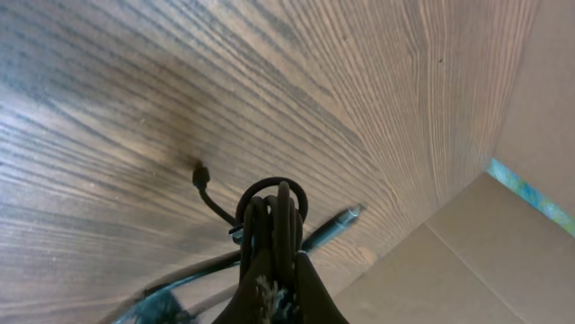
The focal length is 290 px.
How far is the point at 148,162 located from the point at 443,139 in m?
0.435

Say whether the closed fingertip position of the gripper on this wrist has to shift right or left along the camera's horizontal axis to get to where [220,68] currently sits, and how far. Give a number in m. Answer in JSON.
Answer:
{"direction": "left", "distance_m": 0.041}

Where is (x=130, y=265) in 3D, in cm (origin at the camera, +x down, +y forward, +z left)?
(9.3, 26.2, 14.3)

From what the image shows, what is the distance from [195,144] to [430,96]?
283 millimetres

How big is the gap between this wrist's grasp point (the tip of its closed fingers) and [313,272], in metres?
0.020

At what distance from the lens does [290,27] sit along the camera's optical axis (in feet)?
0.615

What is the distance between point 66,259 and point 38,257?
0.061 feet

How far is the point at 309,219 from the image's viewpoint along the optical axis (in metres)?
0.395

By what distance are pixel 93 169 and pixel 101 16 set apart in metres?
0.093

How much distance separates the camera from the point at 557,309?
628 millimetres

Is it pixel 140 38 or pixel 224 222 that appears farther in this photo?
pixel 224 222

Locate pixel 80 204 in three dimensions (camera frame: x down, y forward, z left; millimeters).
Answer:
(28, 192, 138)

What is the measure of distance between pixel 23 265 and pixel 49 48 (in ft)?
0.529

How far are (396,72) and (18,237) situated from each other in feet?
1.056

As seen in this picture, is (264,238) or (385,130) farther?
(385,130)

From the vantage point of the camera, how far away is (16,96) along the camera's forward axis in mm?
136

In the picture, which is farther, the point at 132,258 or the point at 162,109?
the point at 132,258

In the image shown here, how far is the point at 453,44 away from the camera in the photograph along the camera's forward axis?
300mm

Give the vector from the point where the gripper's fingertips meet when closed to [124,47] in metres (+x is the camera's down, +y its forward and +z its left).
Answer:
(-0.091, 0.050, 0.081)

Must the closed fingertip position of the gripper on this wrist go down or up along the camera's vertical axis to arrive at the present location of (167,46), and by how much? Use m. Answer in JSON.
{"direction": "up", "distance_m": 0.096}

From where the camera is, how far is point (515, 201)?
0.723 m

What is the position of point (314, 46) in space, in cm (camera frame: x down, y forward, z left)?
(-8.2, 20.7, -1.8)

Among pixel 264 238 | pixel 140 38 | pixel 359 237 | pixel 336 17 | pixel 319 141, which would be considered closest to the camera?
pixel 264 238

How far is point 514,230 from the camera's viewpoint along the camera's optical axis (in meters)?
0.703

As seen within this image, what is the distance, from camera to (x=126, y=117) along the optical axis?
0.170 metres

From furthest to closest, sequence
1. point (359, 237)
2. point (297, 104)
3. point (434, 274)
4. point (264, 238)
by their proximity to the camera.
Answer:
point (434, 274), point (359, 237), point (297, 104), point (264, 238)

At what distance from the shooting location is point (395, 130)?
14.11 inches
